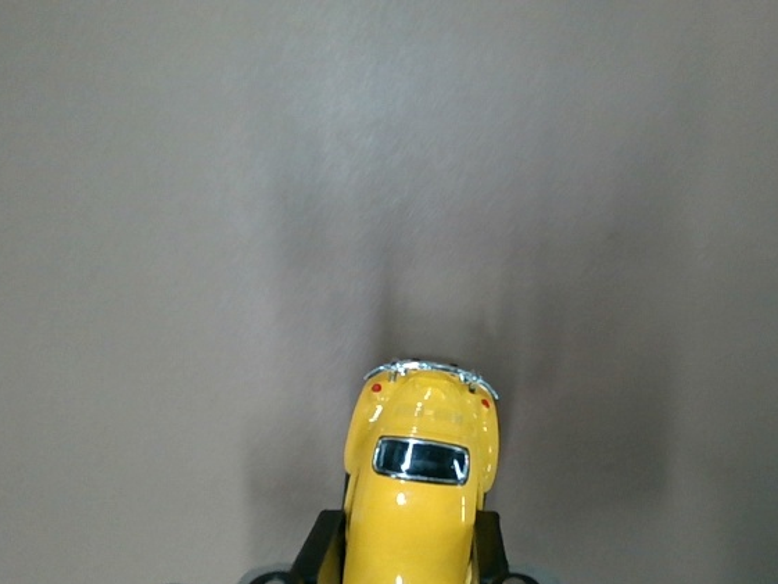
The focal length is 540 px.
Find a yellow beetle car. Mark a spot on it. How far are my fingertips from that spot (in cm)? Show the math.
Where the fingertips would meet: at (407, 542), depth: about 16.4 cm
Yellow beetle car: at (423, 437), depth: about 14.8 cm
Ahead = object depth - fingertip depth = 14.8 - 16.4 = -1.6 cm
Right of the fingertips: about 0.6 cm
Down from the fingertips: about -3.5 cm
Distance = sqrt(ahead^2 + right^2 + down^2) = sqrt((-1.6)^2 + 0.6^2 + (-3.5)^2) = 3.9 cm
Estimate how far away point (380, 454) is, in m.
0.146
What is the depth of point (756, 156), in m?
0.166
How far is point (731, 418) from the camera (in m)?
0.177
